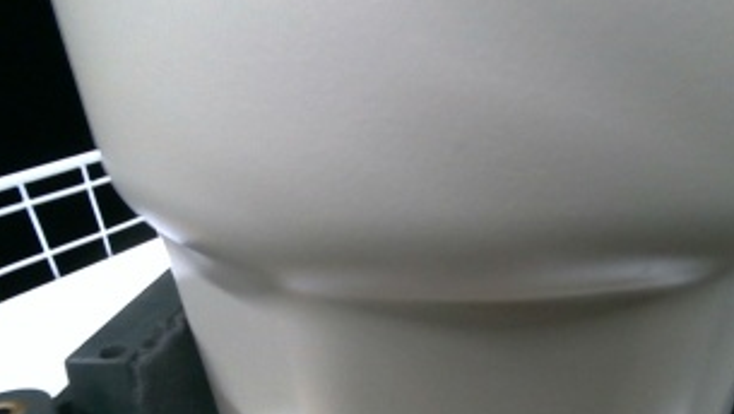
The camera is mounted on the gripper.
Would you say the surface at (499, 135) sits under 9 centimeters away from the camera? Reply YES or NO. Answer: YES
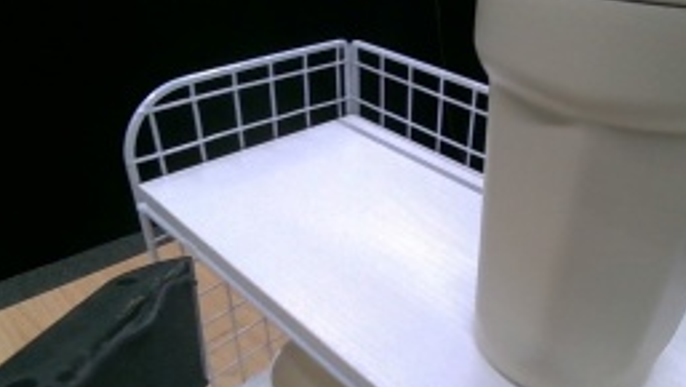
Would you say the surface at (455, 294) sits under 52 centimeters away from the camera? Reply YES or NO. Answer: YES
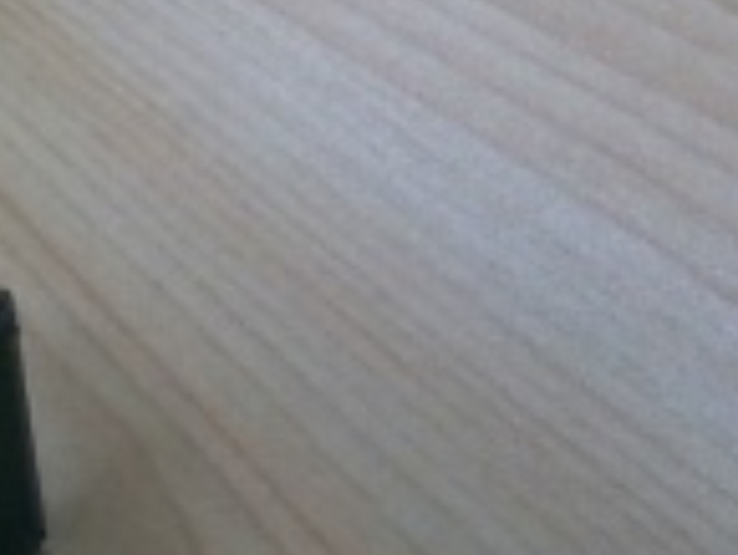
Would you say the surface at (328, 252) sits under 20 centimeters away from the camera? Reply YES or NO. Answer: YES
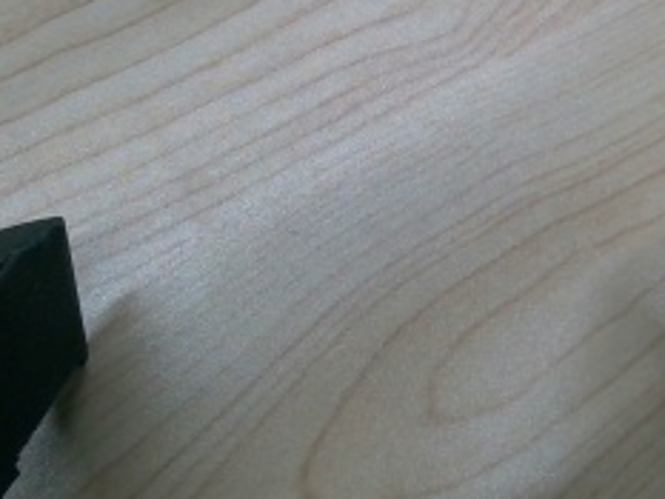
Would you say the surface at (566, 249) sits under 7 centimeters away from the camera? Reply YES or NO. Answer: NO
